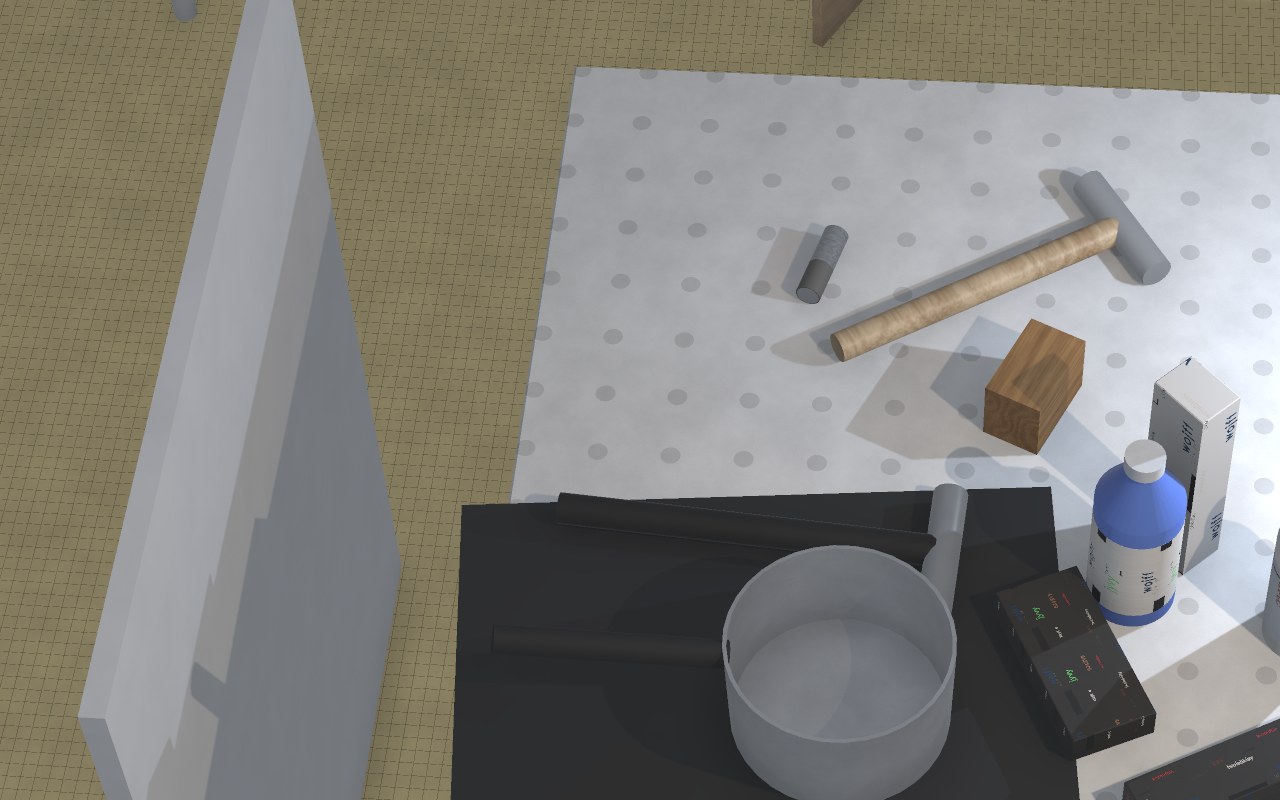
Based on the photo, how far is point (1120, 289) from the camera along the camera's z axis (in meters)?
2.740

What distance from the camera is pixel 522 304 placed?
12.483 feet

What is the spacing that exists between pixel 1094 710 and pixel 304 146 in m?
0.935

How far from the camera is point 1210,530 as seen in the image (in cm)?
254.8

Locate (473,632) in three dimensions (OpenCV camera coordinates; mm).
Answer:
(-127, 178, 2570)

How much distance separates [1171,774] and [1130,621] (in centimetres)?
15.5

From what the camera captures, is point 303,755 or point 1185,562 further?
point 303,755

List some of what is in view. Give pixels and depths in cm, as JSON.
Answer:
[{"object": "block", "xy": [1033, 386], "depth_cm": 261.3}, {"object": "battery", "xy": [822, 264], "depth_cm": 274.5}]

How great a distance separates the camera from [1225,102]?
2.855m

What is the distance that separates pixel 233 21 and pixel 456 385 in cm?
63.9

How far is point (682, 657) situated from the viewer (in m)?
2.434

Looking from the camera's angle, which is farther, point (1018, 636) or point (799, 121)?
point (799, 121)

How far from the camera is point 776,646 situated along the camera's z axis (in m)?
2.543

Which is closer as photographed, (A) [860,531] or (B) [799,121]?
(A) [860,531]

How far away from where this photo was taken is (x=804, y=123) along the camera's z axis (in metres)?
2.866

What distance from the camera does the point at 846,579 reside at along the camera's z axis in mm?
2514

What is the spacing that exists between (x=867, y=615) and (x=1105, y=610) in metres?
0.180

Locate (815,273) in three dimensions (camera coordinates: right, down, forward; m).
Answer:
(0.143, -0.103, 2.739)
